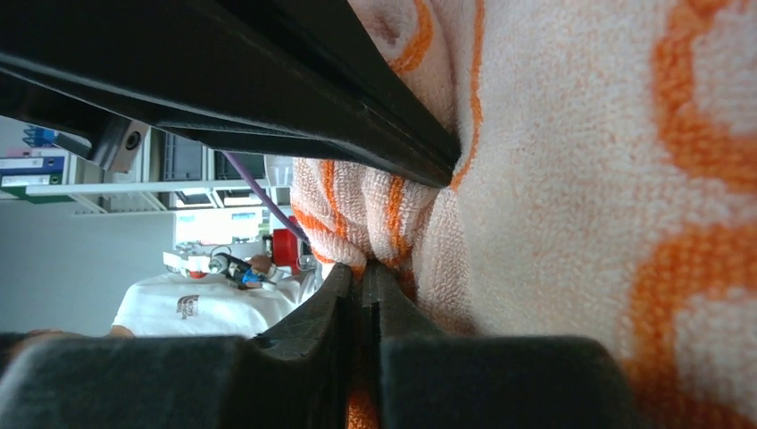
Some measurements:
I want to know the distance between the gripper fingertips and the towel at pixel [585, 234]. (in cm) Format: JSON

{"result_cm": 9.4}

